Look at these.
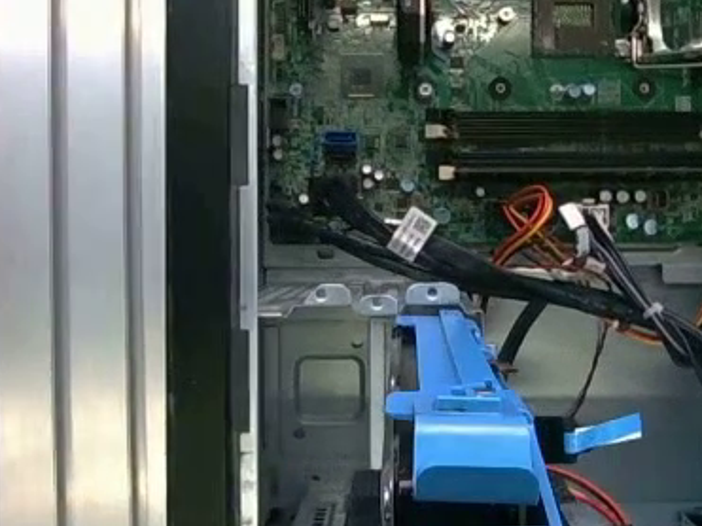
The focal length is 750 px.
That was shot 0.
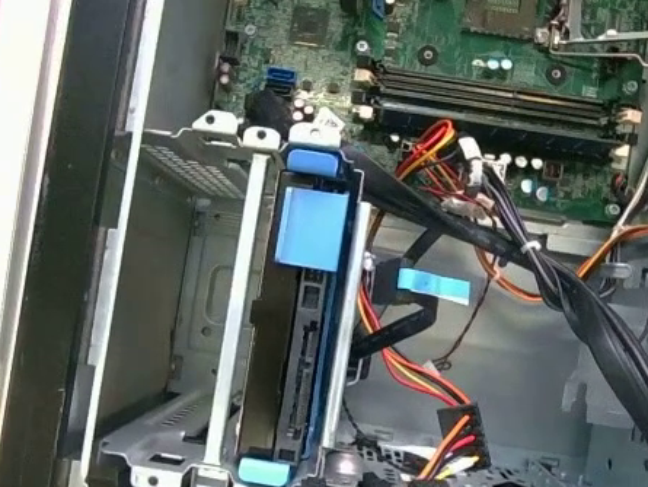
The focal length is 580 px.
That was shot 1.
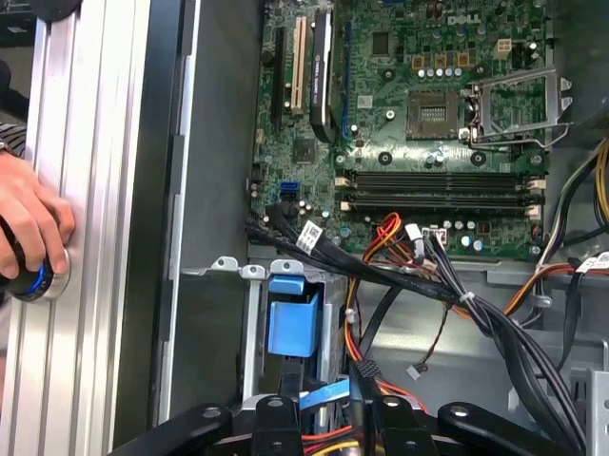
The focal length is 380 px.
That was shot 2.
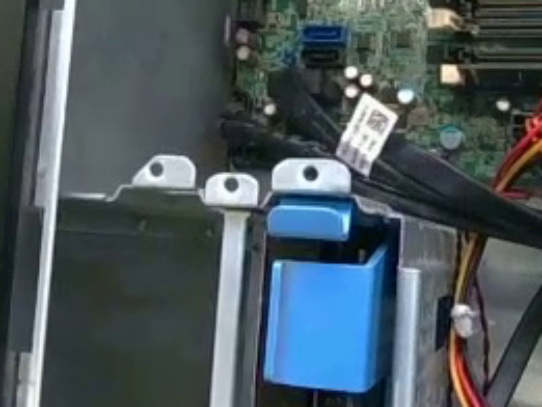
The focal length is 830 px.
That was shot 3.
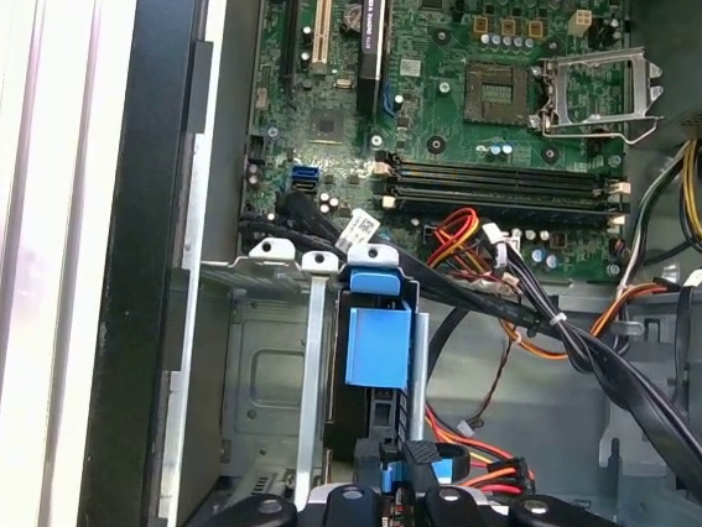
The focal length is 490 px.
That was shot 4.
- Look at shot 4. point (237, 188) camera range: 28.8 cm
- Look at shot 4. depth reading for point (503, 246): 25.0 cm
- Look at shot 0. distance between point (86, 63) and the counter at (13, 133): 5.4 cm
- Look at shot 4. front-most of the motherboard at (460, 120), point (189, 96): point (189, 96)
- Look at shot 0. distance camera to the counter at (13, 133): 41.2 cm
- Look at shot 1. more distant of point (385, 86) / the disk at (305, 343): point (385, 86)
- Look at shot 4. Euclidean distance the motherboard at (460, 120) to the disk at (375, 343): 20.7 cm
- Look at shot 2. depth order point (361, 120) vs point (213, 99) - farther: point (361, 120)
